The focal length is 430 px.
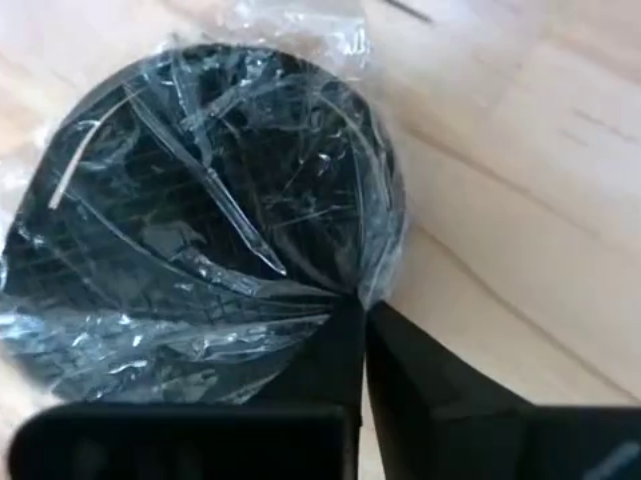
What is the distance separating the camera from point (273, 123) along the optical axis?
0.101 m

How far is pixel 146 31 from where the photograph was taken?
106mm

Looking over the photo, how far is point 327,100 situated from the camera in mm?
96

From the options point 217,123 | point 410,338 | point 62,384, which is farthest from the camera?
point 62,384

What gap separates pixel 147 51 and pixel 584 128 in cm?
10.1

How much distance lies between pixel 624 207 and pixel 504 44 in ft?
0.137

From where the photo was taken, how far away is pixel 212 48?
0.100 metres

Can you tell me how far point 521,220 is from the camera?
95mm

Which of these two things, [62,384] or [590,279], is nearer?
[590,279]

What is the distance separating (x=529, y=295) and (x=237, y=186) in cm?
7.3

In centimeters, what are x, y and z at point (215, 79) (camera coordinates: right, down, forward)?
(-2.5, -3.8, 10.2)

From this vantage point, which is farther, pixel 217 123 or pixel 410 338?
pixel 217 123

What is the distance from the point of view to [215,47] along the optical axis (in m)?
0.100

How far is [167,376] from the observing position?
0.387 ft

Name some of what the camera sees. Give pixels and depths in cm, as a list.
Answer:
- dark grey round flat jar (202,228): 11.1 cm

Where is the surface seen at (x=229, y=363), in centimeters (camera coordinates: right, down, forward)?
(-2.4, 3.2, 11.3)

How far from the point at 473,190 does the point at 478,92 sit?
21 millimetres

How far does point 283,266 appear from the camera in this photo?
0.107 m
